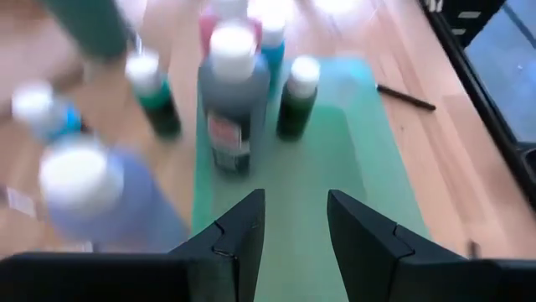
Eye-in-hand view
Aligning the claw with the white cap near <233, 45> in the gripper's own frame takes 3.2 cm left and 6.1 cm up.
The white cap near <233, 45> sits 9.7 cm from the gripper's fingertips.
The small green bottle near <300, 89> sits 15.8 cm from the gripper's fingertips.
